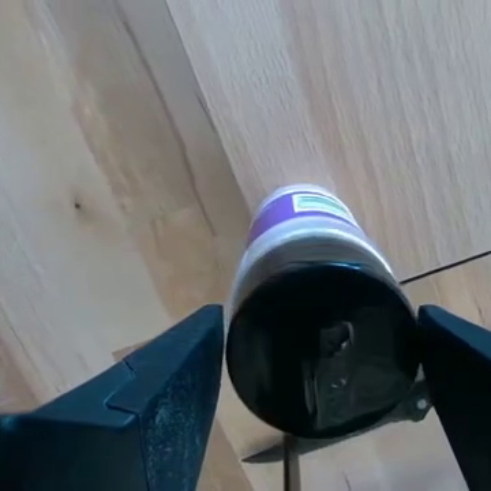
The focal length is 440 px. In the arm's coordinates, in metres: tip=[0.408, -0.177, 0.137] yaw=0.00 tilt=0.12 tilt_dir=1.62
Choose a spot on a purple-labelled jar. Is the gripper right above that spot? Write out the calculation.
Purple-labelled jar: at (303, 232)
Where the gripper would land: (323, 322)
Offset right in the picture ≈ -0.005 m
Offset up in the picture ≈ 0.020 m
Picture right, in the arm's axes = (cos(yaw), sin(yaw)) = (cos(0.00), sin(0.00)) = (1.000, 0.000)
Picture up, in the arm's axes = (-sin(yaw), cos(yaw)) = (0.000, 1.000)
Move = offset right * picture right + offset up * picture up = -0.005 * (1.000, 0.000) + 0.020 * (0.000, 1.000) = (-0.005, 0.020) m
New position = tip + move = (0.408, -0.177) + (-0.005, 0.020) = (0.403, -0.157) m
Distance to move = sqrt((-0.005)^2 + 0.020^2) = 0.021 m
Lined up (within 0.02 m)? 0.021 >= 0.02, so no
